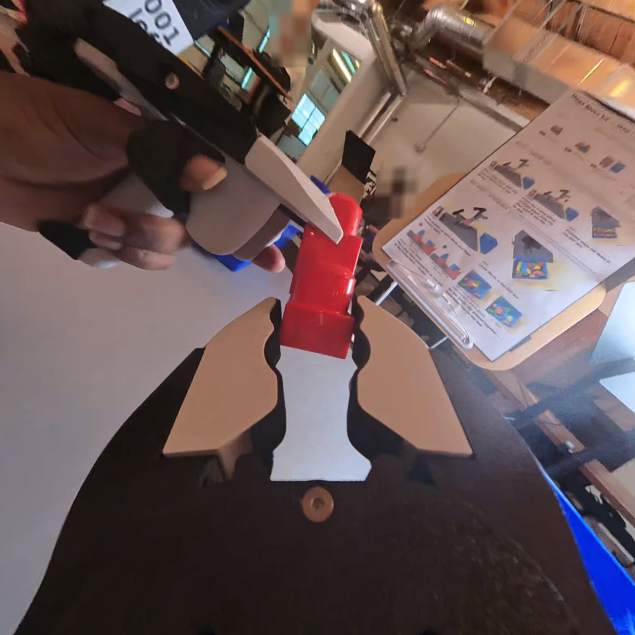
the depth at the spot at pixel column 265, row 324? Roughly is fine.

11 cm

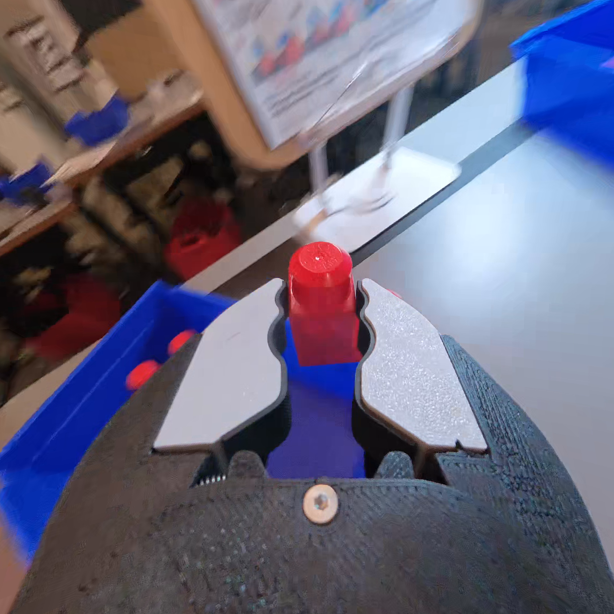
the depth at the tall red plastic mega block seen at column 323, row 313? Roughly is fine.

13 cm

